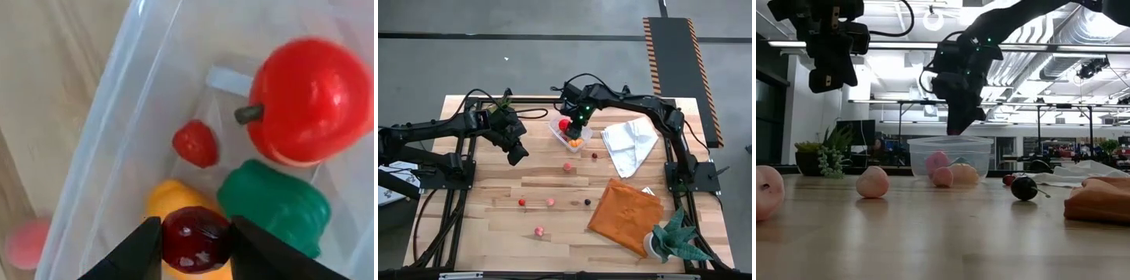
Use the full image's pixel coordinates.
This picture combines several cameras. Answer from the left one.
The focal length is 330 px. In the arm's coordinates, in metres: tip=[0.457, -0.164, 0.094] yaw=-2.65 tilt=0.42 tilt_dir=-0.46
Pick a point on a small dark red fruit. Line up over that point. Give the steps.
Small dark red fruit: pixel (194, 240)
Where the gripper would land: (200, 230)
Error right in the image ≈ 0.000 m
Error up in the image ≈ -0.001 m
Image right, in the arm's axes = (cos(yaw), sin(yaw)) = (cos(-2.65), sin(-2.65)) = (-0.882, -0.472)
Image up, in the arm's axes = (-sin(yaw), cos(yaw)) = (0.472, -0.882)
Move = error right * image right + error up * image up = 0.000 * (-0.882, -0.472) + (-0.001) * (0.472, -0.882) = (0.000, 0.001) m
Target = tip + move = (0.457, -0.164) + (0.000, 0.001) = (0.457, -0.163) m
Distance to move = sqrt(0.000^2 + 0.001^2) = 0.001 m
Lined up before moving (within 0.02 m)? 0.001 < 0.02, so yes
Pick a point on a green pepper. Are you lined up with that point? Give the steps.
Green pepper: pixel (274, 202)
Where the gripper would land: (200, 230)
Error right in the image ≈ 0.026 m
Error up in the image ≈ 0.004 m
Image right, in the arm's axes = (cos(yaw), sin(yaw)) = (cos(-2.65), sin(-2.65)) = (-0.882, -0.472)
Image up, in the arm's axes = (-sin(yaw), cos(yaw)) = (0.472, -0.882)
Move = error right * image right + error up * image up = 0.026 * (-0.882, -0.472) + 0.004 * (0.472, -0.882) = (-0.021, -0.016) m
Target = tip + move = (0.457, -0.164) + (-0.021, -0.016) = (0.436, -0.180) m
Distance to move = sqrt((-0.021)^2 + (-0.016)^2) = 0.026 m
Lined up (within 0.02 m)? 0.026 >= 0.02, so no
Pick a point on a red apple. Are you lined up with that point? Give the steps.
Red apple: pixel (312, 100)
Where the gripper would land: (200, 230)
Error right in the image ≈ 0.039 m
Error up in the image ≈ 0.048 m
Image right, in the arm's axes = (cos(yaw), sin(yaw)) = (cos(-2.65), sin(-2.65)) = (-0.882, -0.472)
Image up, in the arm's axes = (-sin(yaw), cos(yaw)) = (0.472, -0.882)
Move = error right * image right + error up * image up = 0.039 * (-0.882, -0.472) + 0.048 * (0.472, -0.882) = (-0.012, -0.061) m
Target = tip + move = (0.457, -0.164) + (-0.012, -0.061) = (0.445, -0.225) m
Distance to move = sqrt((-0.012)^2 + (-0.061)^2) = 0.062 m
Lined up (within 0.02 m)? 0.062 >= 0.02, so no
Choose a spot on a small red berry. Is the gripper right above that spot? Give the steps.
Small red berry: pixel (194, 143)
Where the gripper would land: (200, 230)
Error right in the image ≈ -0.016 m
Error up in the image ≈ 0.034 m
Image right, in the arm's axes = (cos(yaw), sin(yaw)) = (cos(-2.65), sin(-2.65)) = (-0.882, -0.472)
Image up, in the arm's axes = (-sin(yaw), cos(yaw)) = (0.472, -0.882)
Move = error right * image right + error up * image up = -0.016 * (-0.882, -0.472) + 0.034 * (0.472, -0.882) = (0.030, -0.022) m
Target = tip + move = (0.457, -0.164) + (0.030, -0.022) = (0.487, -0.186) m
Distance to move = sqrt(0.030^2 + (-0.022)^2) = 0.037 m
Lined up (within 0.02 m)? 0.037 >= 0.02, so no
